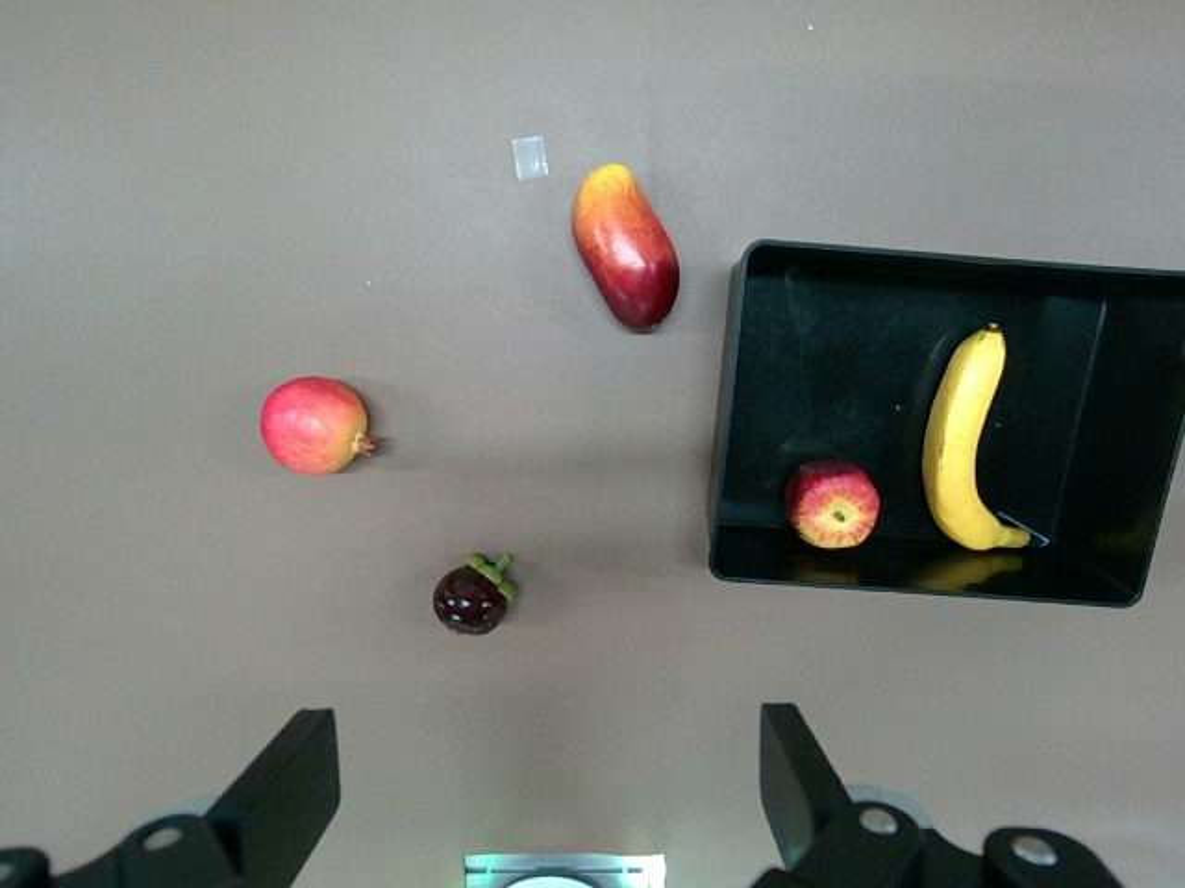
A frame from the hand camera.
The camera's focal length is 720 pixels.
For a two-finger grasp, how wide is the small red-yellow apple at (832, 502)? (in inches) Roughly 2.9 inches
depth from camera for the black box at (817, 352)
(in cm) Roughly 58.2 centimeters
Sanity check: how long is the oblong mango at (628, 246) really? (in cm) Roughly 11.6 centimeters
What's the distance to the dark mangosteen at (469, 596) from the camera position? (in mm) Roughly 586 millimeters
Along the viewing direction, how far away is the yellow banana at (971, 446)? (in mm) Roughly 562 millimeters
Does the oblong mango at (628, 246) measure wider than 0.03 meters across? Yes
